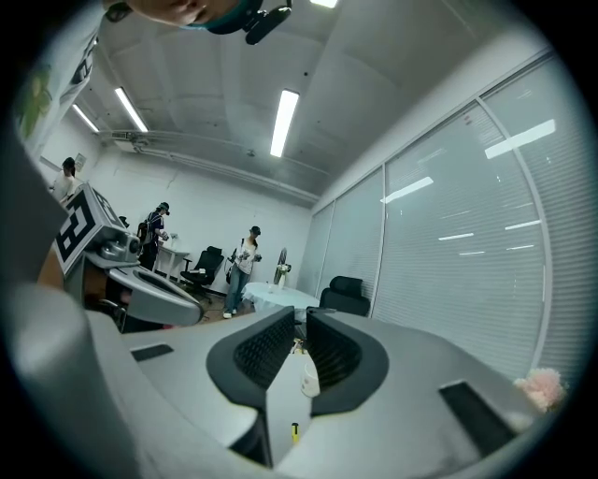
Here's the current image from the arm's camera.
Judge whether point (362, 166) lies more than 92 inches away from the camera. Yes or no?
No.

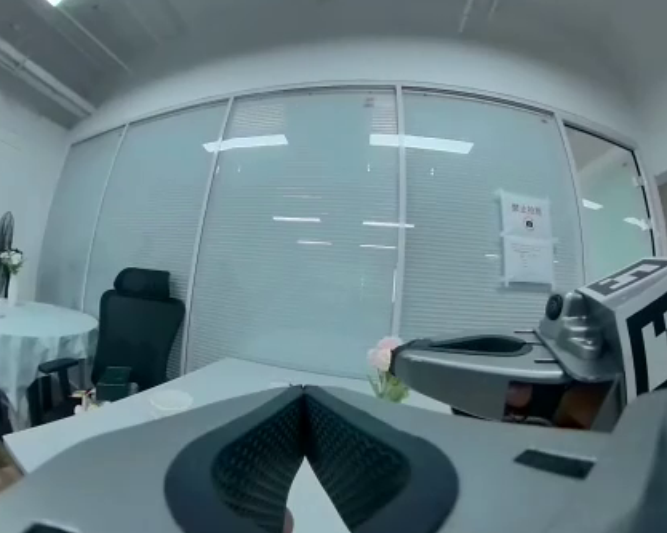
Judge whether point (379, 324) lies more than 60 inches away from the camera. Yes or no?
No.

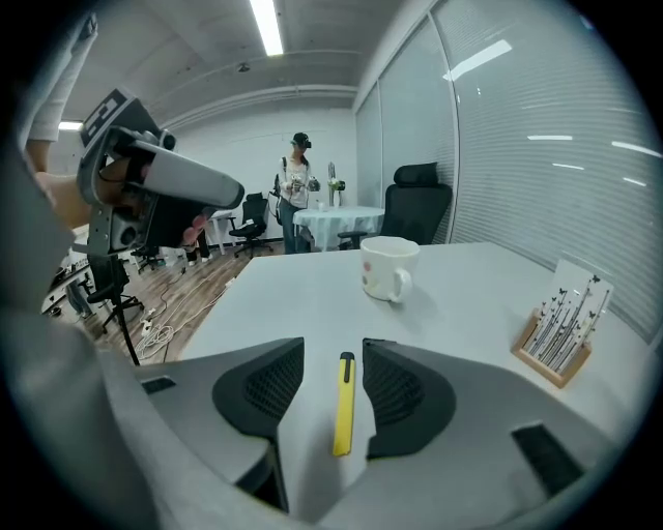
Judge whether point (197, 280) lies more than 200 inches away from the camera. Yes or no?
No.

